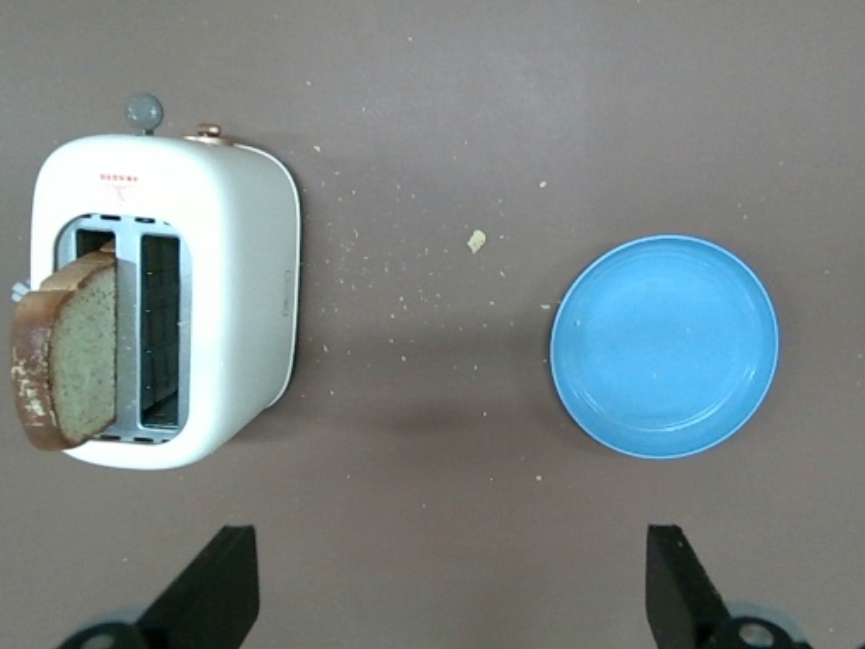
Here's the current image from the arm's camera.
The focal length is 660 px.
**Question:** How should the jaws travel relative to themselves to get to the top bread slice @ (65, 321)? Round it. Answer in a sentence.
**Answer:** The move is 23 cm to the left, 3 cm up and 21 cm forward.

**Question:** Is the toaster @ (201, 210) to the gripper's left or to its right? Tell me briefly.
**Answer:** I'd say left.

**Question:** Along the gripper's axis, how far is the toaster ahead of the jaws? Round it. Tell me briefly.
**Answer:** It's 26 cm.

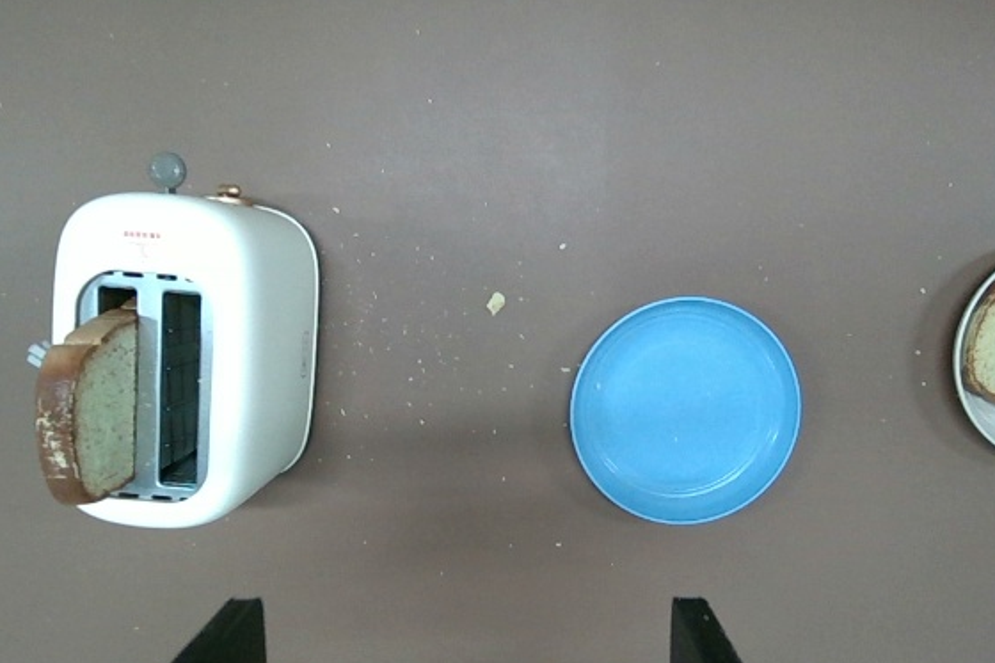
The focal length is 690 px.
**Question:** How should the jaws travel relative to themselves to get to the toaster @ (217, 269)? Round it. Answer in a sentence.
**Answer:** The move is 18 cm to the left, 9 cm up and 28 cm forward.

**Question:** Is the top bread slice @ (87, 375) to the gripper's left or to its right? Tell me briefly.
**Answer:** I'd say left.

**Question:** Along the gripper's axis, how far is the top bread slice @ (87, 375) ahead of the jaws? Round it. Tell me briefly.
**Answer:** It's 23 cm.

